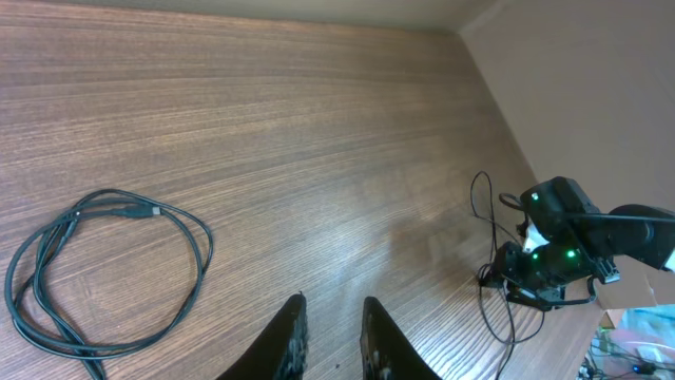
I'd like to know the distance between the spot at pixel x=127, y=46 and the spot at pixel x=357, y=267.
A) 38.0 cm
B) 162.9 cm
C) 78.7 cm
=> A)
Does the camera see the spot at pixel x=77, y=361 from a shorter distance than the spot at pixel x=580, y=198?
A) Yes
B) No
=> A)
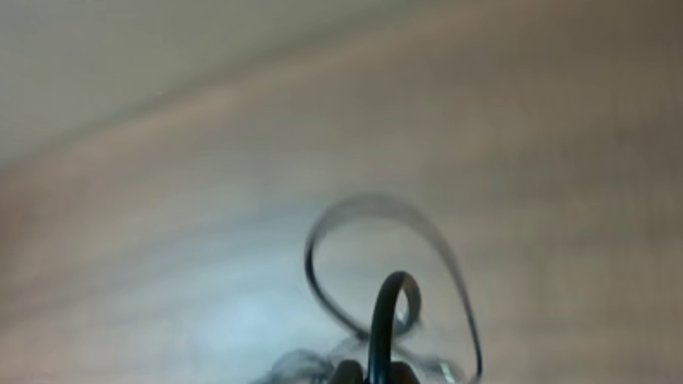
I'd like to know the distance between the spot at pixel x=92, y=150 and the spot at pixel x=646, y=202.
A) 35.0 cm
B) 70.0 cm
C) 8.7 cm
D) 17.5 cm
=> B)
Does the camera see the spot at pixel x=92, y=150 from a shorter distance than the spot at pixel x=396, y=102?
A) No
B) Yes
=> A)
